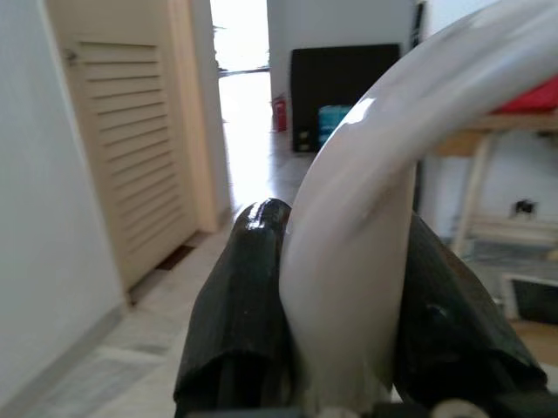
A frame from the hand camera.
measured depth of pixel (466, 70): 2.5 in
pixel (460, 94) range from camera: 2.6 in
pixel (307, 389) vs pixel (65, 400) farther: Pixel (65, 400)
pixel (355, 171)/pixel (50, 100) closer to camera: Pixel (355, 171)
